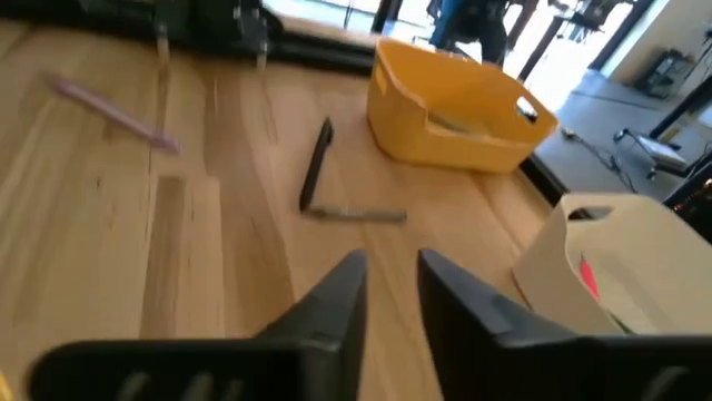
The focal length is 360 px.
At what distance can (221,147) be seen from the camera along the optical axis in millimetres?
318

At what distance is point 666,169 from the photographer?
289.1 centimetres

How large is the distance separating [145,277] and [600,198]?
1.139ft

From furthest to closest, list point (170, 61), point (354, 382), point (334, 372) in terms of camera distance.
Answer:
point (170, 61), point (354, 382), point (334, 372)

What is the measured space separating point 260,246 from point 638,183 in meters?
3.25

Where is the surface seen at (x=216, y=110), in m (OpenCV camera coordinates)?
(-0.145, -0.089, 0.354)

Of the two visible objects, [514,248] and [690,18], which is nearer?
[514,248]

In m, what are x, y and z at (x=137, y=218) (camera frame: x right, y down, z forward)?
(-0.152, 0.012, 0.242)

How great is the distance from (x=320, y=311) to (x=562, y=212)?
25.9 cm

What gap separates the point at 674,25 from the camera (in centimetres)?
434.8

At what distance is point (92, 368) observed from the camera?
36 mm

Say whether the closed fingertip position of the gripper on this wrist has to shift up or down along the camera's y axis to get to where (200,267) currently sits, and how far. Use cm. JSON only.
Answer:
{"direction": "down", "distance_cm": 2.4}

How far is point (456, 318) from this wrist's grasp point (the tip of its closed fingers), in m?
0.04

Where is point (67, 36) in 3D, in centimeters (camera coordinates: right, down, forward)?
(-30.2, -16.9, 36.4)

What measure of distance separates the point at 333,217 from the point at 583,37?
17.323 ft

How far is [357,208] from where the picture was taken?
1.038ft

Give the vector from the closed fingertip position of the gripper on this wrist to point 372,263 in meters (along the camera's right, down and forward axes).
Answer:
(-0.004, 0.029, 0.169)

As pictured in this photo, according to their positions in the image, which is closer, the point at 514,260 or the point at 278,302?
the point at 278,302

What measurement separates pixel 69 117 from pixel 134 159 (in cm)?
7.0

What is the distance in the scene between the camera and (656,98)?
4.75 metres

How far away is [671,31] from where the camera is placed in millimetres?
4393

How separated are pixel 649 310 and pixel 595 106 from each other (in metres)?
4.19

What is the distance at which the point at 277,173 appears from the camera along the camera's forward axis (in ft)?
1.04

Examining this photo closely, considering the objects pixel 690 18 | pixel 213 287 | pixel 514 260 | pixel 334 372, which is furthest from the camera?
pixel 690 18

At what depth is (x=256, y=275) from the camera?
240 millimetres

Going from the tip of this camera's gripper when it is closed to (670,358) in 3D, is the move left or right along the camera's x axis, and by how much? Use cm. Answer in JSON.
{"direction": "right", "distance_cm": 1.9}

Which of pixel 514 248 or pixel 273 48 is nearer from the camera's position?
pixel 514 248
